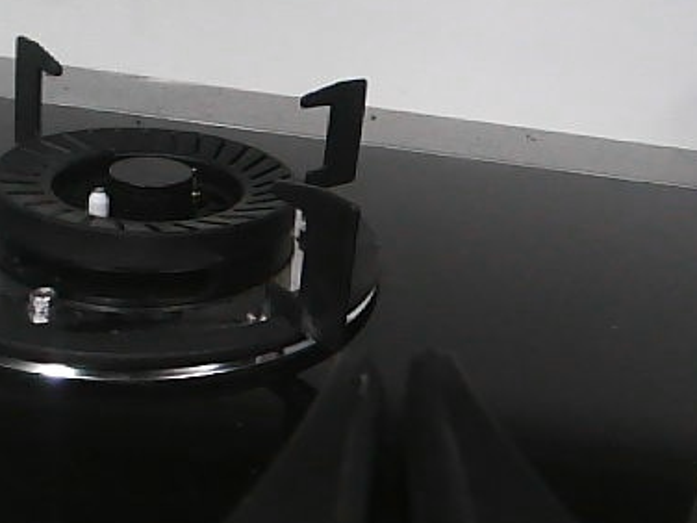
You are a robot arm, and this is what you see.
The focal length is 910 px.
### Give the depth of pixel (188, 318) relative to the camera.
Approximately 309 millimetres.

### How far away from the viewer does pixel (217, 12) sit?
Estimated at 585 millimetres.

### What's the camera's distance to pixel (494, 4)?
I'd say 569 millimetres.

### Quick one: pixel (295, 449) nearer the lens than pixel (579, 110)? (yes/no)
Yes.

